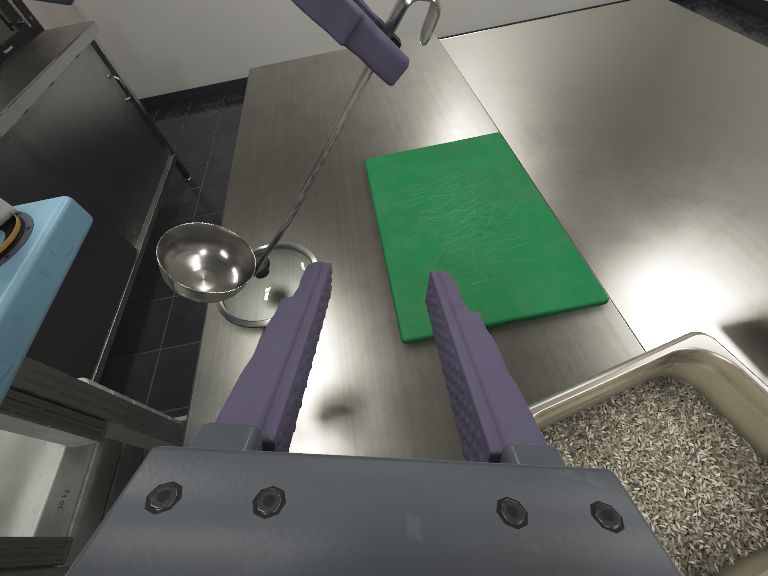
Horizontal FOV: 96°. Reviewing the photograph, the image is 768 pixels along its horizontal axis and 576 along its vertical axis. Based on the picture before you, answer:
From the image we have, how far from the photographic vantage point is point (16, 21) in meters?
1.49

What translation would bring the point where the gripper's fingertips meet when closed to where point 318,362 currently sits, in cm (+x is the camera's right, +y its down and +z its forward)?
(-9.2, 11.0, 33.3)

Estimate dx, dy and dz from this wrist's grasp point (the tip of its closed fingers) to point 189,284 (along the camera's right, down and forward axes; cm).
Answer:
(-18.8, -0.1, 17.2)

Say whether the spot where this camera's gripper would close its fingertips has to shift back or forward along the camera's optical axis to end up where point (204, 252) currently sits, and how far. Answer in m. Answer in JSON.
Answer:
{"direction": "forward", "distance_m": 0.195}

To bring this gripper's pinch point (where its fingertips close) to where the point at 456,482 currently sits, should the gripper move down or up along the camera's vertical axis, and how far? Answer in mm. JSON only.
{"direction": "down", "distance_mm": 35}

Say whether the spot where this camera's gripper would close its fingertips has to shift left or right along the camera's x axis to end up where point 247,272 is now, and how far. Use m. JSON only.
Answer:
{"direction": "left", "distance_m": 0.139}

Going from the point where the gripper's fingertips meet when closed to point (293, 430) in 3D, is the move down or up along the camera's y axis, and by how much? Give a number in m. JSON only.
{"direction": "down", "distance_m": 0.040}

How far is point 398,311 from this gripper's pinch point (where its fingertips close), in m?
0.35

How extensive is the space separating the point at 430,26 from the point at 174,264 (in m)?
0.30

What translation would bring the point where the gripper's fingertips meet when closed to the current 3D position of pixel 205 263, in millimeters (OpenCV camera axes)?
(-183, -23, 193)

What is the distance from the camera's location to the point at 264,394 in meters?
0.08

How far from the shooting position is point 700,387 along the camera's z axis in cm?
37.7

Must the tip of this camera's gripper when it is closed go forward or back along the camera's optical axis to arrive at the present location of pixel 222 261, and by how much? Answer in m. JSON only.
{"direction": "forward", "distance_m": 0.201}

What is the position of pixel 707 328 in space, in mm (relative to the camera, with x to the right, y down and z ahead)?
(457, 57, 491)

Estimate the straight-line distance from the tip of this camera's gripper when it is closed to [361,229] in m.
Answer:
0.49

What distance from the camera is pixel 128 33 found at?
2.67 meters

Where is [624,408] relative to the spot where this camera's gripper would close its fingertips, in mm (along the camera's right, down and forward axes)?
(267, 135, 215)

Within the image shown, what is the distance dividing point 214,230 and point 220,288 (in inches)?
2.35

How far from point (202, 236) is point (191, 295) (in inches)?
3.01

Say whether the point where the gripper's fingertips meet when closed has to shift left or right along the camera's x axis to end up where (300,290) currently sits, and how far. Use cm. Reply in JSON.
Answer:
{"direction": "left", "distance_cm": 3.0}
